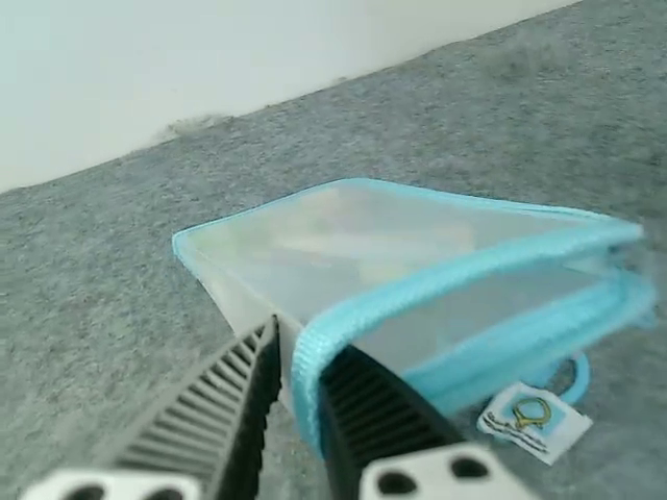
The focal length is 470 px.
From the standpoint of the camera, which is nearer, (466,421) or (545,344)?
(545,344)

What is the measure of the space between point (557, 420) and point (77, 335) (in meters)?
0.227

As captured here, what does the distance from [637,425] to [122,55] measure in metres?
0.362

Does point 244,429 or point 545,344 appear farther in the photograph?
point 545,344

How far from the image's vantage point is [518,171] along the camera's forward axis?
0.875 ft

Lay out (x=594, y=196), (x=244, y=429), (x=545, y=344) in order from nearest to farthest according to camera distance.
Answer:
(x=244, y=429) → (x=545, y=344) → (x=594, y=196)

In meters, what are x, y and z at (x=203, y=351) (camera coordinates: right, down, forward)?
(-0.060, 0.049, 0.222)

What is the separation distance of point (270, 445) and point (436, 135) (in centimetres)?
21.1

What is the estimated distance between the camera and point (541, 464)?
6.51 inches

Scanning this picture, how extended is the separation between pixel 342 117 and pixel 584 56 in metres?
0.175

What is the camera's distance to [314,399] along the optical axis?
0.098 meters

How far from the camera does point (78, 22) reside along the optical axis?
309mm

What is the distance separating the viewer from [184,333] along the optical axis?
0.758 feet

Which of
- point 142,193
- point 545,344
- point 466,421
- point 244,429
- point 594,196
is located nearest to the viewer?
point 244,429

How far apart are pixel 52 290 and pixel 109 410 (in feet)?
0.329

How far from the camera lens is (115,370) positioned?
0.741 ft

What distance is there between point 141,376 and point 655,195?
0.876 feet

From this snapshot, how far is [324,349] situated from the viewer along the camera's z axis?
0.097 m

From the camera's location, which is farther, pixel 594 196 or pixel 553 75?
pixel 553 75

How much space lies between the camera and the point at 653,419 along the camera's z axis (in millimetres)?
169

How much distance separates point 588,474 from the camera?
0.161 meters

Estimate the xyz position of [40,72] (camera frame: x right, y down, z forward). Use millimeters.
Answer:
(-195, -118, 316)

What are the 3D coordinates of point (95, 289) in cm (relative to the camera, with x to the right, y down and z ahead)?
(-13.3, 2.3, 26.6)
